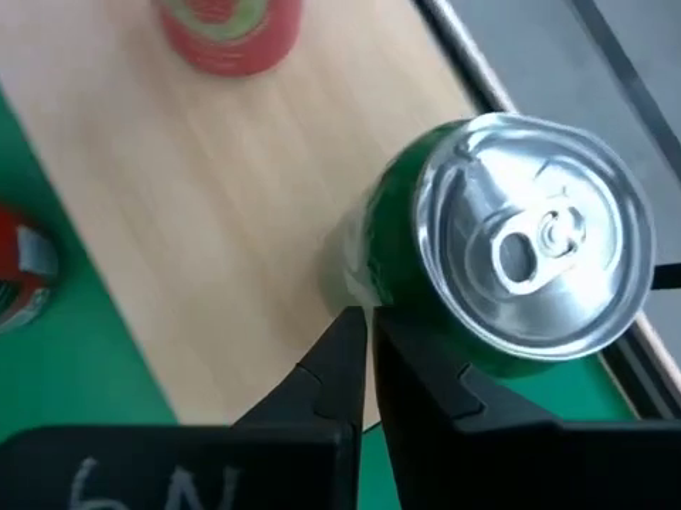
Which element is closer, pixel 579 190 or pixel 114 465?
pixel 114 465

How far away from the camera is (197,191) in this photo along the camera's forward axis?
204 mm

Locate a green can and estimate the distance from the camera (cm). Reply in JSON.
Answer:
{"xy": [505, 269], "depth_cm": 10.6}

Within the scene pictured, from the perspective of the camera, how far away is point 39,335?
224 mm

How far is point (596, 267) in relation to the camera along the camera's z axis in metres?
0.109

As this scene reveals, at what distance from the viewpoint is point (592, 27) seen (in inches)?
52.55

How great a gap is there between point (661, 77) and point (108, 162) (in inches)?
64.33

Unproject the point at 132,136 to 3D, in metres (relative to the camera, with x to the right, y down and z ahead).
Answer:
(-0.092, -0.052, 0.202)

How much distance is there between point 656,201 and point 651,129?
215mm

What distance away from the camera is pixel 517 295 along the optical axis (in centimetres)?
10.5

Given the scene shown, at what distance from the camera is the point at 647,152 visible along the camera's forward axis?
4.283 ft

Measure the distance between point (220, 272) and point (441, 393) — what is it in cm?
15.2

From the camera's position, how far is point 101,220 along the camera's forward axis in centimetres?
19.5

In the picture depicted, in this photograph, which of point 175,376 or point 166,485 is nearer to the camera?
point 166,485

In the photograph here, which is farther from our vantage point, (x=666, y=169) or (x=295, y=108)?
(x=666, y=169)

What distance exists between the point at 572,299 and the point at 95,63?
212 millimetres

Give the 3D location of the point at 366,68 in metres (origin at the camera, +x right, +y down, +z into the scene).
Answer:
(0.013, -0.092, 0.227)

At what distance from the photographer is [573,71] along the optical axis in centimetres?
129.7
